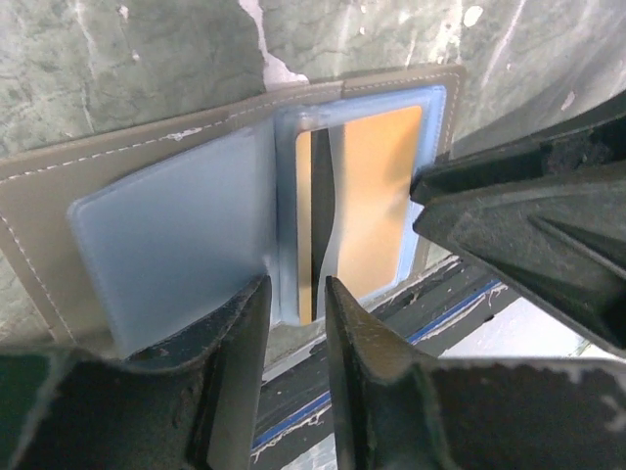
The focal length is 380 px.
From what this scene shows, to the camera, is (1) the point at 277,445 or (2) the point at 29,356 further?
(1) the point at 277,445

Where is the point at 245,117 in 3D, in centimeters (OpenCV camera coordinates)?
(-2.0, -3.6, 11.5)

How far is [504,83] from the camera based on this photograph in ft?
0.56

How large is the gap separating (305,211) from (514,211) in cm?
6.8

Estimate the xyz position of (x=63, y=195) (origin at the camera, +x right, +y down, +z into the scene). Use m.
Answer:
(-0.065, -0.011, 0.100)

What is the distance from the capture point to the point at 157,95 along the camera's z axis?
0.10 meters

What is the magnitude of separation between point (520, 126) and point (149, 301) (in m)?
0.19

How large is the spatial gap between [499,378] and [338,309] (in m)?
0.08

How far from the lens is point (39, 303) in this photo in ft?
0.37

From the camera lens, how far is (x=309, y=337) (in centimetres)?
20.1

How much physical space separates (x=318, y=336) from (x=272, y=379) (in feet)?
0.11

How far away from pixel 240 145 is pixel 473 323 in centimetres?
26.5

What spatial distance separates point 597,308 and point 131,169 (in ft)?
0.51

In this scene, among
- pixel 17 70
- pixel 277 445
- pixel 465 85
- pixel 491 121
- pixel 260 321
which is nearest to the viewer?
pixel 17 70

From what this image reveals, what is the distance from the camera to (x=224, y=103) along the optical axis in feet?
0.36

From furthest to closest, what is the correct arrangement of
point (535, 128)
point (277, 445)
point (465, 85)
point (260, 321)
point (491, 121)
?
1. point (277, 445)
2. point (535, 128)
3. point (491, 121)
4. point (465, 85)
5. point (260, 321)

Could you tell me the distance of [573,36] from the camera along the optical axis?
179 millimetres

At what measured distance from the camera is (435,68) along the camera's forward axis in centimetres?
14.4

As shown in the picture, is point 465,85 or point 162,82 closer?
point 162,82

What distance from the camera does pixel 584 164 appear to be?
5.68 inches

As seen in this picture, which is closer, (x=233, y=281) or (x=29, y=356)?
(x=29, y=356)

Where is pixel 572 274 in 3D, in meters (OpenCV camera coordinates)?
(0.086, 0.012, 0.126)

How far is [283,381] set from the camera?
0.21 m
